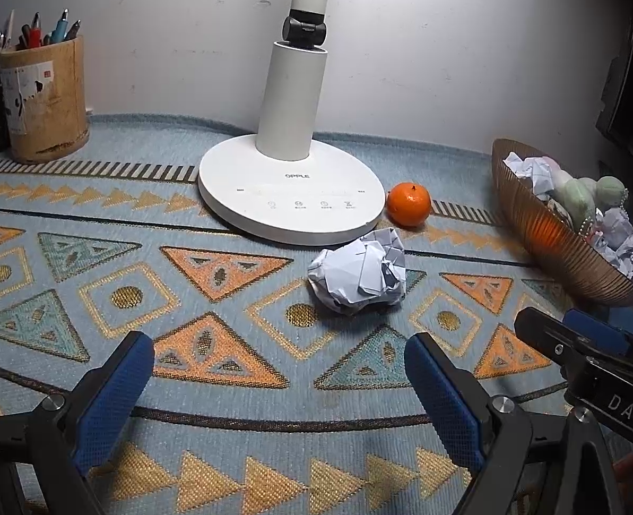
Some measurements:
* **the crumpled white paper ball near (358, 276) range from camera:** 165mm
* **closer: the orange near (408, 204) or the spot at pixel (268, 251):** the spot at pixel (268, 251)
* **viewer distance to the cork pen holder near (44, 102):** 192mm
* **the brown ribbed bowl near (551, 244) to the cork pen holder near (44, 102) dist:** 463mm
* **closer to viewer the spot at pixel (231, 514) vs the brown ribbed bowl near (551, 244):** the spot at pixel (231, 514)
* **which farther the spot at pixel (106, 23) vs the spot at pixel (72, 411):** the spot at pixel (106, 23)
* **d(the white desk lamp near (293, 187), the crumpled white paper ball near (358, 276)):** 110mm
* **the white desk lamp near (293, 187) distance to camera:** 246mm
